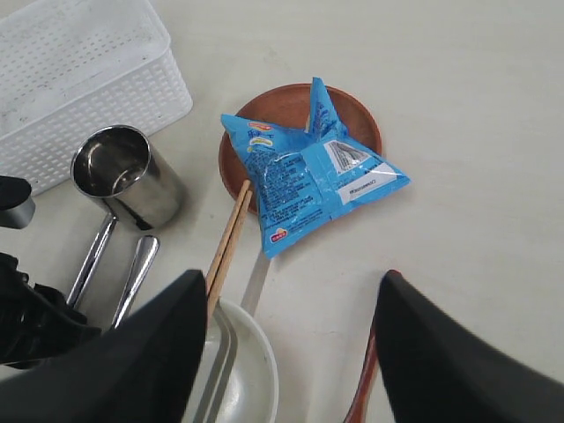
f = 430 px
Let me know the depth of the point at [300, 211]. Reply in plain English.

Seen from the camera, the point at [300, 211] lies at a depth of 34.3 centimetres.

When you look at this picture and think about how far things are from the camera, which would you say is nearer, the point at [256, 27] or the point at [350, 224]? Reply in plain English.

Checking the point at [256, 27] against the point at [350, 224], the one with less depth is the point at [350, 224].

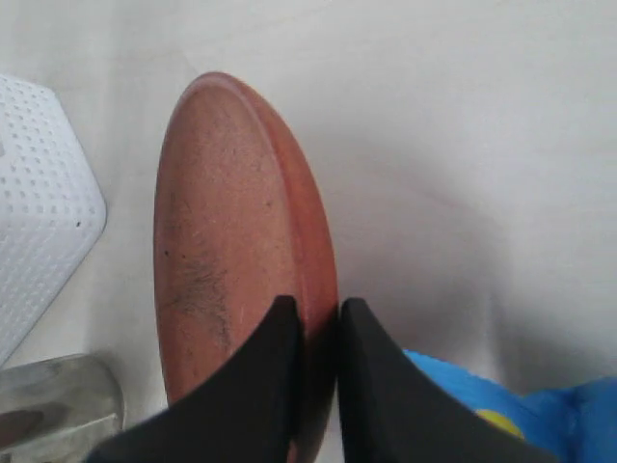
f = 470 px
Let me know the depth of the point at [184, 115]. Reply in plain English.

Seen from the camera, the point at [184, 115] lies at a depth of 18.2 centimetres.

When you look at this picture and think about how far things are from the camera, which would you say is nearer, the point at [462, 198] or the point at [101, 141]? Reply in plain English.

Checking the point at [462, 198] against the point at [101, 141], the one with less depth is the point at [462, 198].

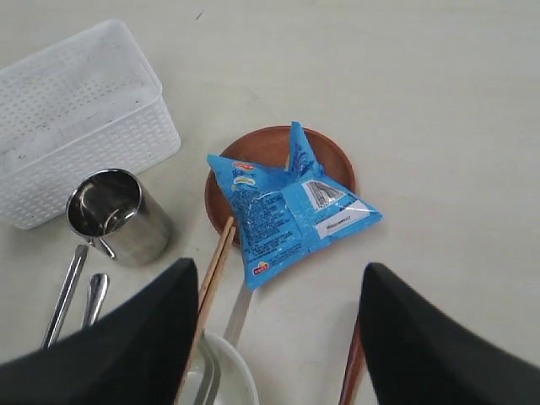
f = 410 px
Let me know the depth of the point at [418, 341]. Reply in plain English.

Seen from the camera, the point at [418, 341] lies at a depth of 7.8 centimetres.

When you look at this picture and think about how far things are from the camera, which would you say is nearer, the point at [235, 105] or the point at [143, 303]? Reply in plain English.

Checking the point at [235, 105] against the point at [143, 303], the one with less depth is the point at [143, 303].

